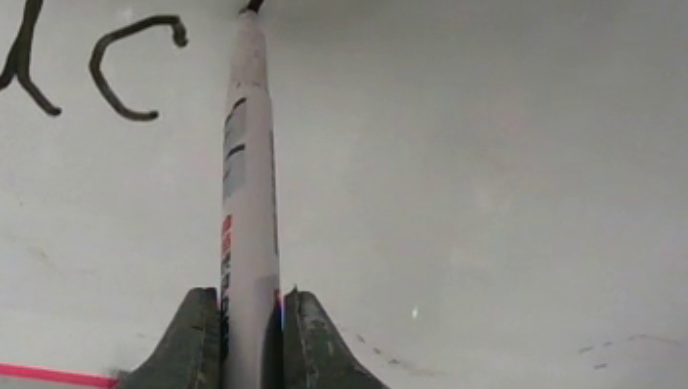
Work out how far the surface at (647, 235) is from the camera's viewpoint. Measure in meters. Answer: Around 0.259 m.
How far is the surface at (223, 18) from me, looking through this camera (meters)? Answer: Around 0.193 m.
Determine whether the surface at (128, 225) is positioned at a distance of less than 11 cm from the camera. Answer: Nope.
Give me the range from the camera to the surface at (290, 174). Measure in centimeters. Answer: Around 23.0 cm.
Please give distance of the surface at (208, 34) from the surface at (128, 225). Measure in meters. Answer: Around 0.071 m.
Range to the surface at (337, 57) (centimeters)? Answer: Around 20.3 cm.
